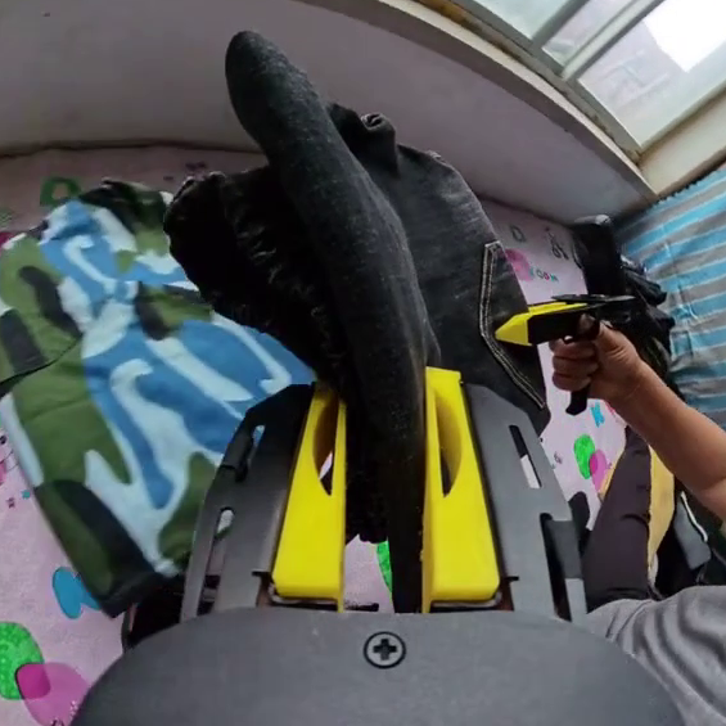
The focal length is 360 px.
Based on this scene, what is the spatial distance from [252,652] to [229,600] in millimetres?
15

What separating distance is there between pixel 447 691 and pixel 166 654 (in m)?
0.045

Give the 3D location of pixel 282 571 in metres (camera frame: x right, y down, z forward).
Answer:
(-0.016, 0.041, 0.063)

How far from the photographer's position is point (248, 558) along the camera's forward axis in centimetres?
6.5

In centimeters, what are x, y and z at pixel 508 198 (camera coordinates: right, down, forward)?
(65.9, -76.2, 148.3)

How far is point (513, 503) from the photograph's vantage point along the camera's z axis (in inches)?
2.92

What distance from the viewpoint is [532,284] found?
138.4cm

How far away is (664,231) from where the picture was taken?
4.930 feet

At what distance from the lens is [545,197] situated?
1487 mm

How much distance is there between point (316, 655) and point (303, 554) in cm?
2.3

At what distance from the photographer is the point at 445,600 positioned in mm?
59

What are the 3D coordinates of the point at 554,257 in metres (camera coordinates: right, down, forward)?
(0.940, -0.530, 1.592)

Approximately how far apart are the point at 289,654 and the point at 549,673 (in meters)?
0.042

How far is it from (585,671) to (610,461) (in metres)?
1.567

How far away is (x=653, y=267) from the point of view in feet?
5.164

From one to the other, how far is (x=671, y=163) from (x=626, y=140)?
0.378 m

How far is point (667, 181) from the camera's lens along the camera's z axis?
1.475 m

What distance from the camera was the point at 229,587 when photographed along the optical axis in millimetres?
59
